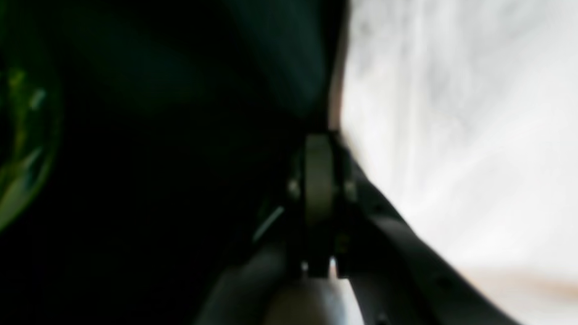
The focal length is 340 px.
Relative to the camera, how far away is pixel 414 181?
0.418 ft

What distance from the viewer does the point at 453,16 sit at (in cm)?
12.5

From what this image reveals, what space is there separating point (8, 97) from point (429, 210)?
0.492 ft

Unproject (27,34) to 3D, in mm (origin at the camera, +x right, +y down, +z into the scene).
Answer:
(-83, -41, 115)

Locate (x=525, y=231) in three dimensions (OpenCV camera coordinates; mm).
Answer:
(98, 28, 129)

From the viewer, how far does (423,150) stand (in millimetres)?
127

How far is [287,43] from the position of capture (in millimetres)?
123

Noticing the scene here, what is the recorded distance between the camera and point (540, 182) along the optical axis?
0.129 m

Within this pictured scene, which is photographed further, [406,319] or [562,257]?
[562,257]

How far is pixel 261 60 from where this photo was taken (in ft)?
0.403

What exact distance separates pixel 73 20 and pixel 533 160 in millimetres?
177

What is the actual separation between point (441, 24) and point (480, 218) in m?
0.078

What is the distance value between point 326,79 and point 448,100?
0.159 feet

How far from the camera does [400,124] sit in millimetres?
126

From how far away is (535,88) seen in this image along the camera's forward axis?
12.7cm

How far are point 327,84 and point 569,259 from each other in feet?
0.411

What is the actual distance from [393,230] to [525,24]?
0.111 metres

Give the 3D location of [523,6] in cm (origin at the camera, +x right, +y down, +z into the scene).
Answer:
(9.2, -6.1, 12.6)

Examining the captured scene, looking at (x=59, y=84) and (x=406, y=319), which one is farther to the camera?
(x=59, y=84)

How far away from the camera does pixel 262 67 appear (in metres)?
0.123
